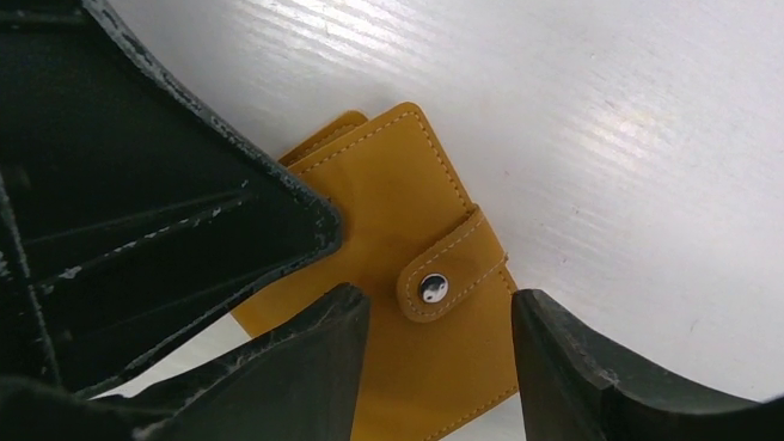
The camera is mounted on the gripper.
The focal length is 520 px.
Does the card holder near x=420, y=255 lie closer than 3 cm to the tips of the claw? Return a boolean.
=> True
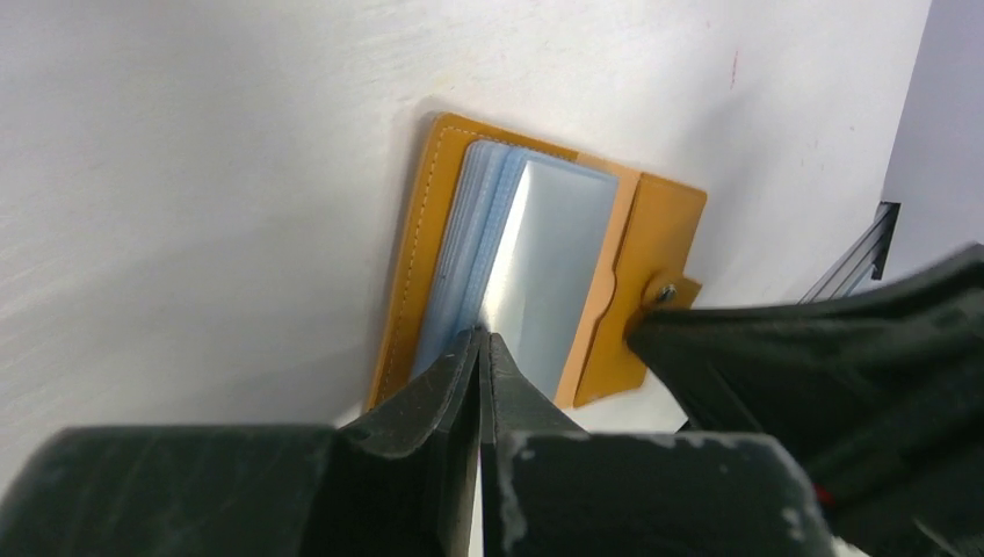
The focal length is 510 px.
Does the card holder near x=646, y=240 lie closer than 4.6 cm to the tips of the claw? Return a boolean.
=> False
